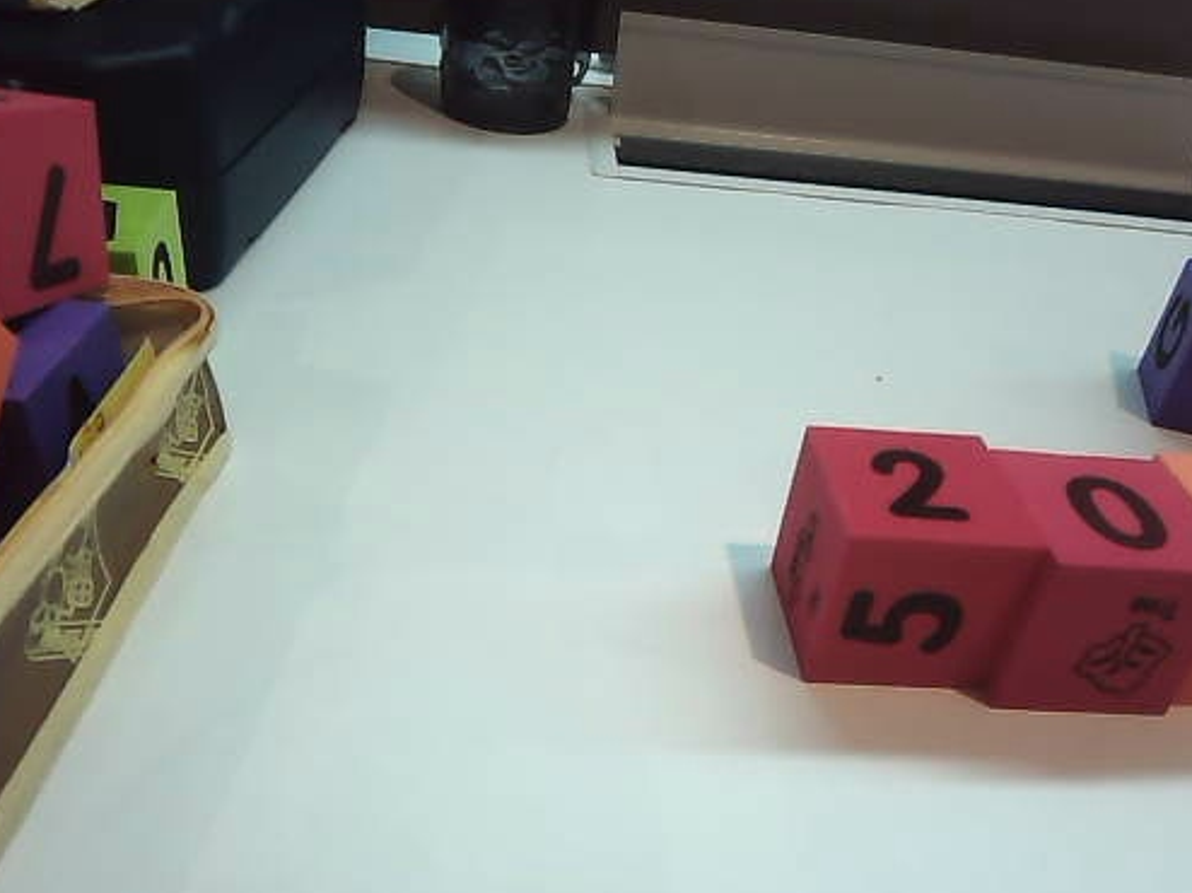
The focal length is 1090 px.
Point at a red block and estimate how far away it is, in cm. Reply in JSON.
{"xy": [1140, 580], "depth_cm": 27.0}
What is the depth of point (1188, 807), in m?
0.276
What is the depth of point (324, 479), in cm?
34.1
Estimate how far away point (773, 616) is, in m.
0.315
